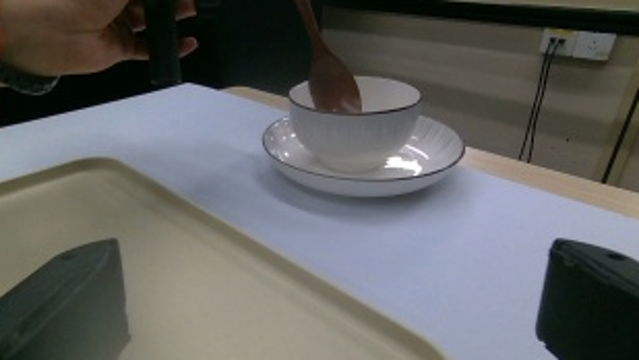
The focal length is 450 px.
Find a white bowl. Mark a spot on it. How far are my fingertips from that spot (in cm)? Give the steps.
Where the fingertips would meet: at (326, 253), depth ≈ 11.2 cm
White bowl: at (350, 139), depth ≈ 35.5 cm
Forward = object depth - fingertip depth = 35.5 - 11.2 = 24.3 cm
Right of the fingertips ≈ 3.8 cm
Down from the fingertips ≈ -7.5 cm
Distance = sqrt(forward^2 + right^2 + down^2) = sqrt(24.3^2 + 3.8^2 + (-7.5)^2) = 25.7 cm
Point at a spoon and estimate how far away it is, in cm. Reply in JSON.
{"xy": [336, 94], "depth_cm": 39.7}
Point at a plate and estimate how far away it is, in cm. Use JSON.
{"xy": [439, 154], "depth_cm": 40.6}
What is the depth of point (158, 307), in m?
0.262
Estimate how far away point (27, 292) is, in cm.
6.8
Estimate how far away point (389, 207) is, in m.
0.365
